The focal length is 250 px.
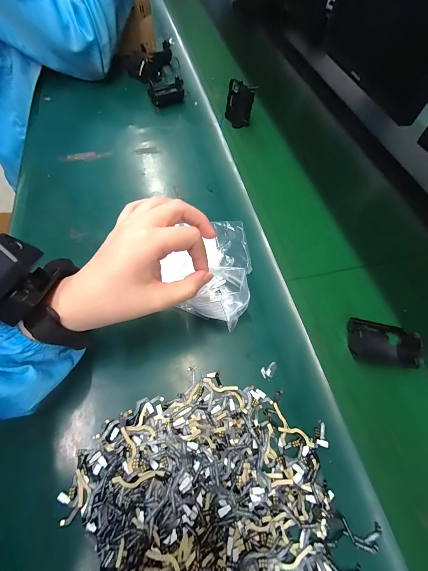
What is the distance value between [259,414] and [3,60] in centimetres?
86.8

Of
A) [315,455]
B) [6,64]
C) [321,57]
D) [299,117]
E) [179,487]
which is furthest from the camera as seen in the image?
[321,57]

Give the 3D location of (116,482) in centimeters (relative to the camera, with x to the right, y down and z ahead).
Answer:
(-8.6, 17.4, 22.4)

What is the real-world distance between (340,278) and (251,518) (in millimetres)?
290

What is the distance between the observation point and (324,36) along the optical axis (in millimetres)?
676

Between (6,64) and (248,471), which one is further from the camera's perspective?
(6,64)

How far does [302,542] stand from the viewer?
0.214 meters

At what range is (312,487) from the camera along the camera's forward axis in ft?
0.760

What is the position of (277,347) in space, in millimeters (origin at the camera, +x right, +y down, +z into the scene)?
(75, 73, 293)

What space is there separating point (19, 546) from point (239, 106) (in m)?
0.699

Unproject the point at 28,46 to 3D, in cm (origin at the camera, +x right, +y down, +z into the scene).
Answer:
(-39.2, -50.4, 52.7)

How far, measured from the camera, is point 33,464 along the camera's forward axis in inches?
9.65

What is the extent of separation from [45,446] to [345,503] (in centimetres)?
29.1

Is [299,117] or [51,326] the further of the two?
[299,117]

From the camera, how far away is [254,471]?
23.3cm

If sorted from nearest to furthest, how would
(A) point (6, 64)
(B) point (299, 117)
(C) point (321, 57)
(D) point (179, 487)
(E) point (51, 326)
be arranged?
(E) point (51, 326) → (D) point (179, 487) → (A) point (6, 64) → (B) point (299, 117) → (C) point (321, 57)

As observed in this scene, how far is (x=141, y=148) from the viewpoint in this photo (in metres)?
0.463

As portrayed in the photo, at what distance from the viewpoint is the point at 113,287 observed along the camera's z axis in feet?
0.629

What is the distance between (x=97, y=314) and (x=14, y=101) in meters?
0.736

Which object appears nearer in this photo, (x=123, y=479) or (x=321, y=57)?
(x=123, y=479)

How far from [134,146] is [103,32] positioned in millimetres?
257

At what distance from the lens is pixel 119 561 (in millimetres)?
201

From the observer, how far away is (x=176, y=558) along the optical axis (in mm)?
203
